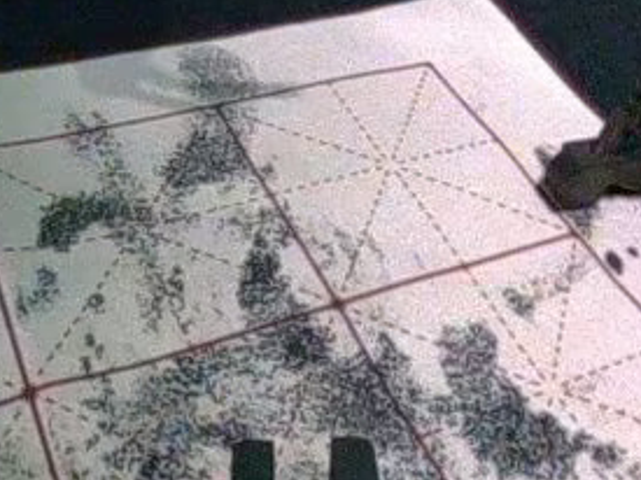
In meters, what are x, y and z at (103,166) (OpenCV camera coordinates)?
(-0.076, -0.026, 0.314)

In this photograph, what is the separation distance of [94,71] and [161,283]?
10.4cm

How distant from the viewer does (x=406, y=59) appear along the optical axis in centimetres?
38.4

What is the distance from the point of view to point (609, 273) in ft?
1.06

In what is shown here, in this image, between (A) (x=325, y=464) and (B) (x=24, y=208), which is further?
(B) (x=24, y=208)

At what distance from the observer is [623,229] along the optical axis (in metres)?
0.34

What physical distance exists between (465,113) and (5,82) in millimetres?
178

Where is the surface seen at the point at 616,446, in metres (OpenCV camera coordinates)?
(0.086, 0.060, 0.278)

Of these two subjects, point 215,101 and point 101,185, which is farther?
point 215,101

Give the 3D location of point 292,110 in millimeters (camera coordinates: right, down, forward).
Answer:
(-11, -50, 351)

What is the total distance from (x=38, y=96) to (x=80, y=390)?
0.415 feet

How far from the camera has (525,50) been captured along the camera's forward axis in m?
0.40

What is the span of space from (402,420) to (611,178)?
5.04 inches

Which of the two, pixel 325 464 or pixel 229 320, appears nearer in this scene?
pixel 325 464

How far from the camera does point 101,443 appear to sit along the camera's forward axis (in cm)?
24.6

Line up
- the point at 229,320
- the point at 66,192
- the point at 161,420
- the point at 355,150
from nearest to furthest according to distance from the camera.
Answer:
the point at 161,420, the point at 229,320, the point at 66,192, the point at 355,150

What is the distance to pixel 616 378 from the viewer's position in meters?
0.29

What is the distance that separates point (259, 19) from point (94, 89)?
3.32 inches

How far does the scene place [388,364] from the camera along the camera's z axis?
282 mm

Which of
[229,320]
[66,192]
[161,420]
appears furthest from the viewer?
[66,192]

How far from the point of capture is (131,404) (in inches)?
10.11

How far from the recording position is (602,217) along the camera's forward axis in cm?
34.1

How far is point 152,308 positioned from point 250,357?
0.03 m
